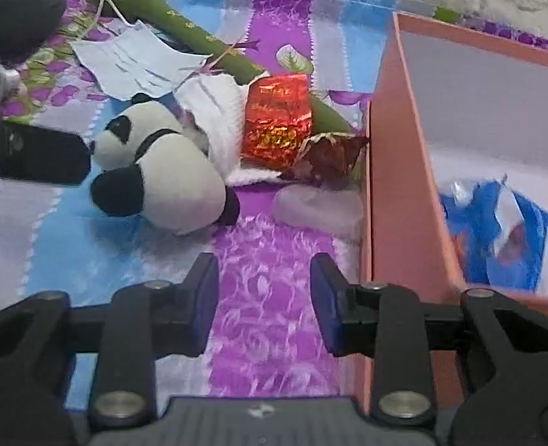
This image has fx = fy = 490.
Please tell me whether the spot at pixel (144, 105) or the spot at pixel (66, 169) is farther from the camera. Answer in a sentence. Answer: Of the spot at pixel (144, 105) and the spot at pixel (66, 169), the camera is farther from the spot at pixel (144, 105).
Is the spot at pixel (432, 191) or the spot at pixel (163, 230) the nearer one? Answer in a sentence. Answer: Of the two, the spot at pixel (432, 191) and the spot at pixel (163, 230), the one nearest the camera is the spot at pixel (432, 191).
I need the actual distance from the spot at pixel (66, 169) to the spot at pixel (163, 230), not the on-screen one. (Unit: centimeters) Round it. Answer in a sentence. Answer: From the spot at pixel (66, 169) to the spot at pixel (163, 230) it is 15 centimeters.
Which sits closer to the camera, the spot at pixel (327, 209) or the spot at pixel (14, 238), in this frame? Answer in a sentence. Answer: Measured from the camera, the closer of the spot at pixel (327, 209) and the spot at pixel (14, 238) is the spot at pixel (14, 238).
depth of the spot at pixel (370, 271)
(Unit: centimeters) Round it. Answer in a sentence. Answer: In camera coordinates, the spot at pixel (370, 271) has a depth of 27 centimeters.
What's the 3D distance the spot at pixel (144, 105) to the spot at pixel (14, 238)? (Unit: centimeters) Round it. Answer in a sentence. Answer: The straight-line distance between the spot at pixel (144, 105) and the spot at pixel (14, 238) is 13 centimeters.
Judging from the image, how far is the spot at pixel (432, 191) from the spot at pixel (370, 271)? (Unit: centimeters) Round it. Answer in a sentence. Answer: The Euclidean distance from the spot at pixel (432, 191) to the spot at pixel (370, 271) measures 10 centimeters.
